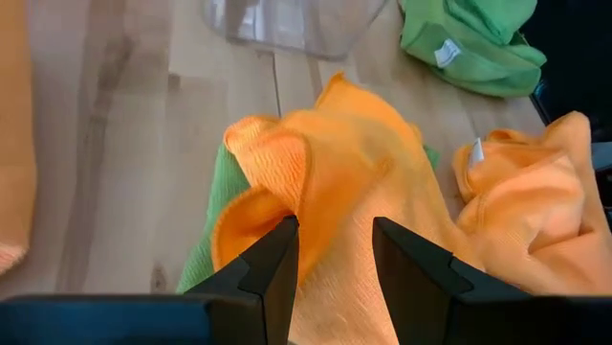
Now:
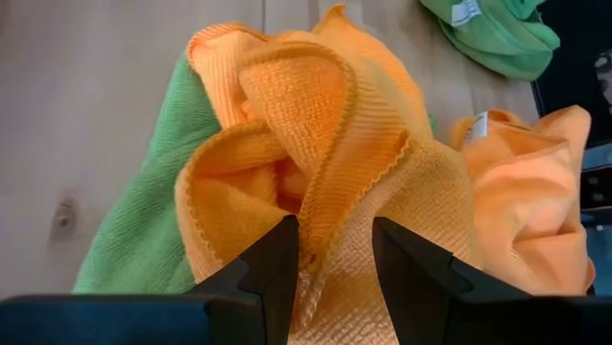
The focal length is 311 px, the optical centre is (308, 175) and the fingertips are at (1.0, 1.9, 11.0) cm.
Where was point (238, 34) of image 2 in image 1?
[258, 122]
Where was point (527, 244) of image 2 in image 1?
[547, 250]
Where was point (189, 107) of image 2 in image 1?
[230, 181]
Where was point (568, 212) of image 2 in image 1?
[582, 213]
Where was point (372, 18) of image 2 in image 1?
[367, 75]
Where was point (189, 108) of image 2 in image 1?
[230, 182]
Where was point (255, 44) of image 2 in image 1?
[269, 127]
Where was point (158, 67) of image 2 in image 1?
[206, 155]
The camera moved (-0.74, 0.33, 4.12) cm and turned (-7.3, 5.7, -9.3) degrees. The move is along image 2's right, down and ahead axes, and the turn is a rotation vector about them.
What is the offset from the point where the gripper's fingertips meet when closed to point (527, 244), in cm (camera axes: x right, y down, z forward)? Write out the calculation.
Same point in image 1: (547, 250)
Lens distortion: small
Corrected for the turn = (547, 250) rotated by (7.3, -5.7, 9.3) degrees = (485, 237)
Disparity in x = 485 − 527 = -42 px
Pixels from centre = 485 − 308 = 177 px
Depth = (focal length × move right − pixels from centre × move ahead) ÷ disparity = (311 × (-0.74) − 177 × 4.12) ÷ (-42) = (-230.14 − 729.24) ÷ (-42) = -959.38 ÷ (-42) = 22.8 cm
Right of the camera ≈ 16.2 cm
Down from the camera ≈ 5.1 cm
From the fingertips = (right, down, depth) − fingertips = (16.2, 5.1, 22.8) − (1.0, 1.9, 11.0) = (15.2, 3.2, 11.8) cm
Is that point where the fingertips would close? no
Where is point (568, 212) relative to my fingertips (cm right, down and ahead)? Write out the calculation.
Same point in image 1: (582, 213)
Lens distortion: small
Corrected for the turn = (582, 213) rotated by (7.3, -5.7, 9.3) degrees = (522, 209)
Disparity in x = 522 − 568 = -46 px
Pixels from centre = 522 − 308 = 214 px
Depth = (focal length × move right − pixels from centre × move ahead) ÷ disparity = (311 × (-0.74) − 214 × 4.12) ÷ (-46) = (-230.14 − 881.68) ÷ (-46) = -1111.82 ÷ (-46) = 24.2 cm
Right of the camera ≈ 20.5 cm
Down from the camera ≈ 2.9 cm
From the fingertips = (right, down, depth) − fingertips = (20.5, 2.9, 24.2) − (1.0, 1.9, 11.0) = (19.5, 1.0, 13.2) cm
Is that point where the fingertips would close? no
